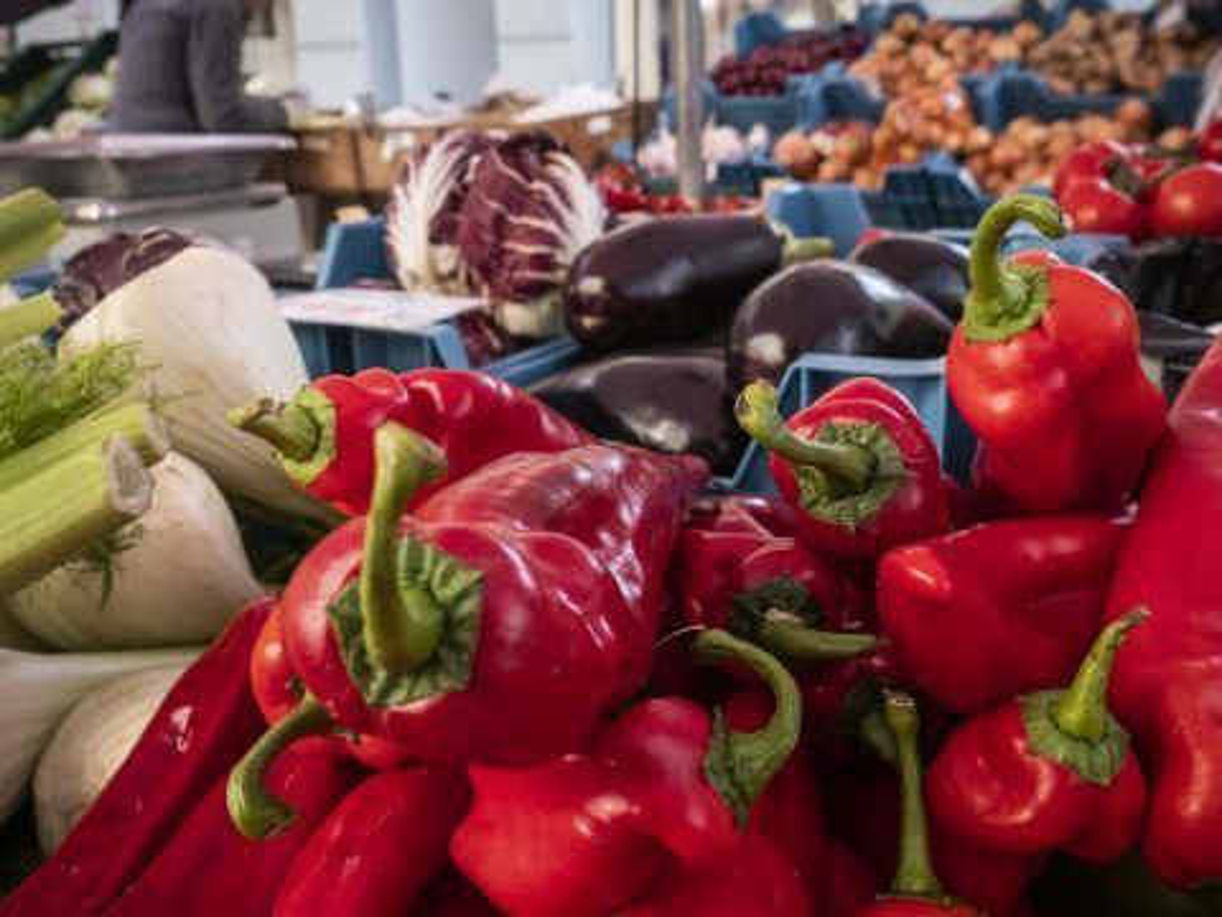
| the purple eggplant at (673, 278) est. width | 0.1m |
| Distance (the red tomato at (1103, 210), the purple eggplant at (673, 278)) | 0.6m |
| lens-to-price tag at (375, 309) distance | 1.4m |
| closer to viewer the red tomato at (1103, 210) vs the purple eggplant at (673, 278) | The purple eggplant |
